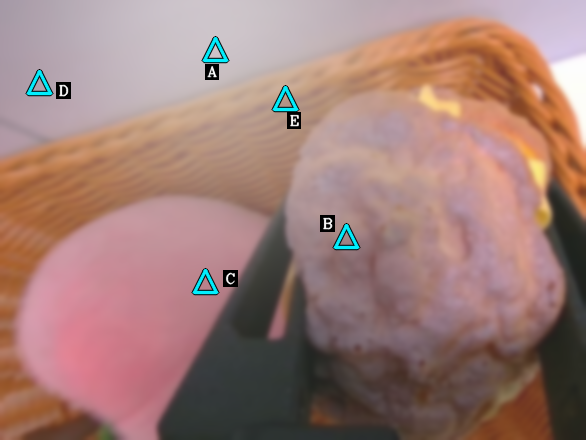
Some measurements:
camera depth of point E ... 211 mm.
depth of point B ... 88 mm.
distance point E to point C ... 81 mm.
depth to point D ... 199 mm.
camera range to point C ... 198 mm.
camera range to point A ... 202 mm.
